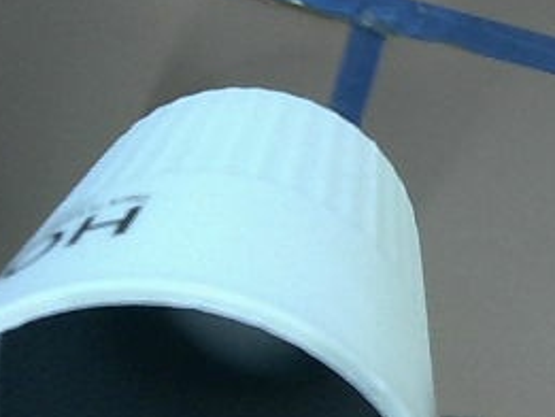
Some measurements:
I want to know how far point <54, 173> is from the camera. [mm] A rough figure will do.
246 millimeters.
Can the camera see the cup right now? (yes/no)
Yes.
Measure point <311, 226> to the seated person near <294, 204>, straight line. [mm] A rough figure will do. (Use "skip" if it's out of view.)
skip
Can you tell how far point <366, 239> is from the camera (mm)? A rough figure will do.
166 millimeters.
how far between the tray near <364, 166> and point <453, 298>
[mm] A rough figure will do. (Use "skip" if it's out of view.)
skip
